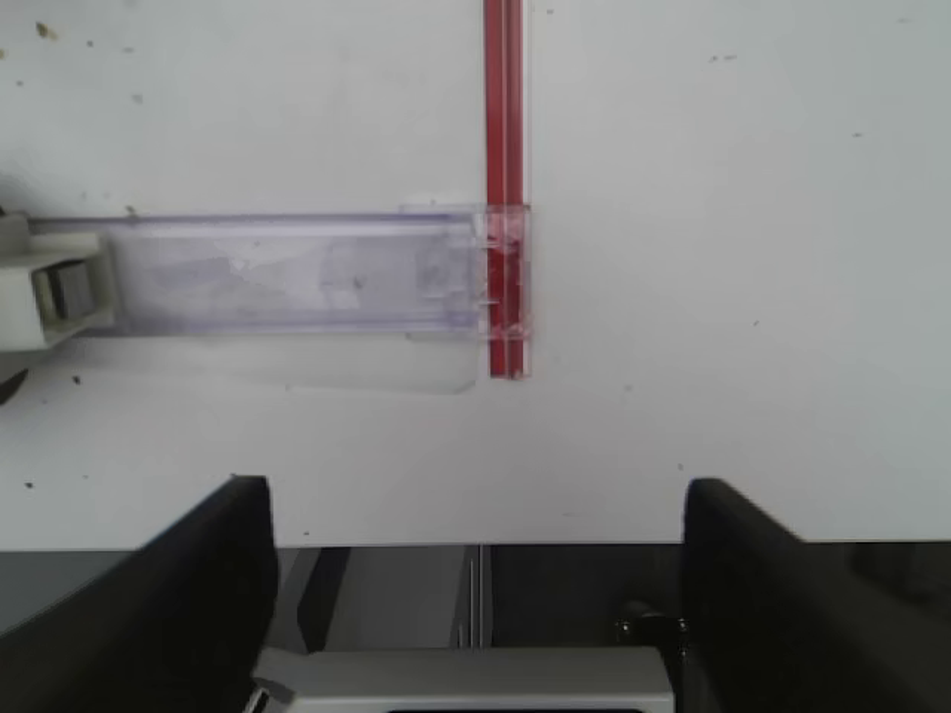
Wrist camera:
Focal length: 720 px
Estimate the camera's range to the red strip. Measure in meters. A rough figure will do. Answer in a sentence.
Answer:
It's 0.21 metres away.
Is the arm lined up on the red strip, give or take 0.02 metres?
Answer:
yes
